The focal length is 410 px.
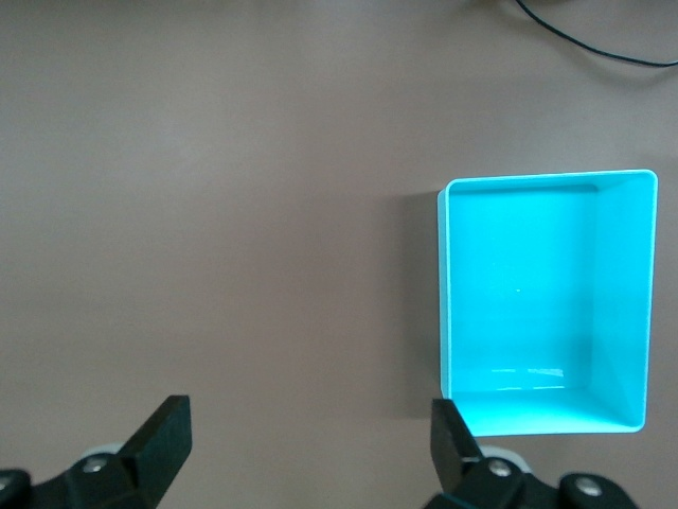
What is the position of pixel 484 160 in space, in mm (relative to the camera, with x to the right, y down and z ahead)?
(197, -132, 564)

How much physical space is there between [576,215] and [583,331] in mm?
168

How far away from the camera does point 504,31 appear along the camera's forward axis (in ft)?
1.775

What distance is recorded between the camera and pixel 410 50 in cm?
54.9

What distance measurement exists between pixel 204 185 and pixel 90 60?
0.232m

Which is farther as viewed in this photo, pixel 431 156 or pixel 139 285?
pixel 139 285

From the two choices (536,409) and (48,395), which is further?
(48,395)

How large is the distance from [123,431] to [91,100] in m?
0.499

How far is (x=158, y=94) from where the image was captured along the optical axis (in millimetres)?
569

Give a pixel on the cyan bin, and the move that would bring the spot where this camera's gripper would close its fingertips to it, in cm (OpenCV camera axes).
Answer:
[547,308], offset (30.6, 1.5, 42.2)

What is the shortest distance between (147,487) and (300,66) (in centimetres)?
54.8

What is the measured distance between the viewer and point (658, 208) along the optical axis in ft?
1.846

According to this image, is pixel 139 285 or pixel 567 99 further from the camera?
pixel 139 285

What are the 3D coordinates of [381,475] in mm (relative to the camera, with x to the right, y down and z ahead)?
(62, 339, 631)

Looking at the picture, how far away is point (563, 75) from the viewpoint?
0.545m

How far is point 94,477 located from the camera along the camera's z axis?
10.0cm

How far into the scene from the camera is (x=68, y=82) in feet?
1.876

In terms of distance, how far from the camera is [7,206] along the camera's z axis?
598 mm
